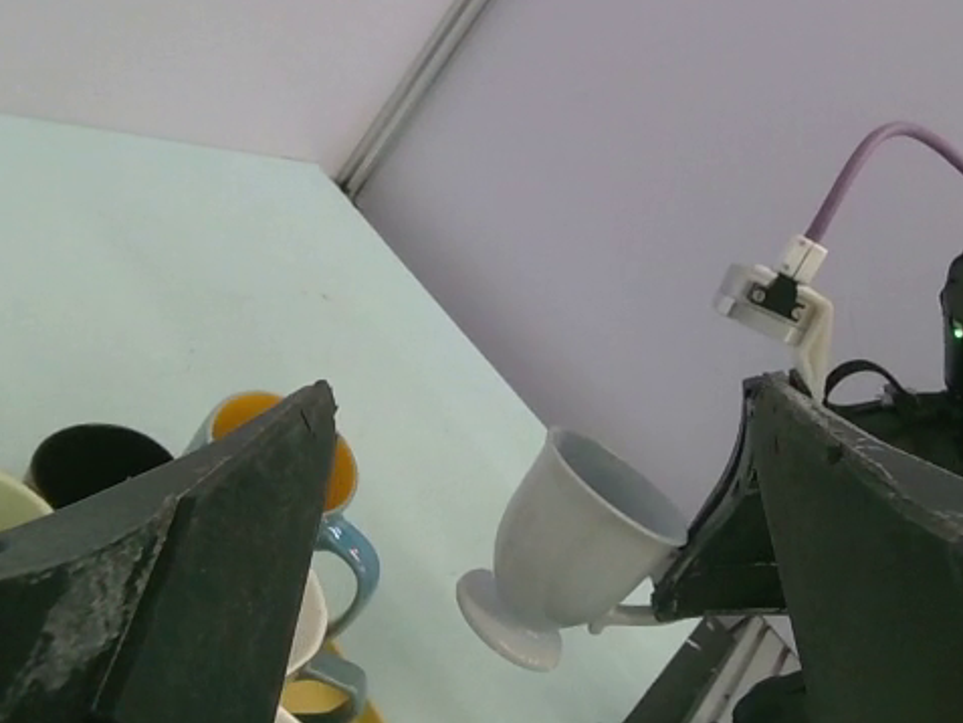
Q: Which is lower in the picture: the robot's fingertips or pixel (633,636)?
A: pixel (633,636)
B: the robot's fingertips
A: A
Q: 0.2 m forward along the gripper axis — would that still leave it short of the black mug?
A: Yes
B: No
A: B
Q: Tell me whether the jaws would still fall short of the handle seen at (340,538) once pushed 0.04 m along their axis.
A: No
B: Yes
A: B
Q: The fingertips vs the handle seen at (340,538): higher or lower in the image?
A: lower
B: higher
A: B
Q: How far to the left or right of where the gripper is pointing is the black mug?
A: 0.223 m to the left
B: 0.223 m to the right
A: A
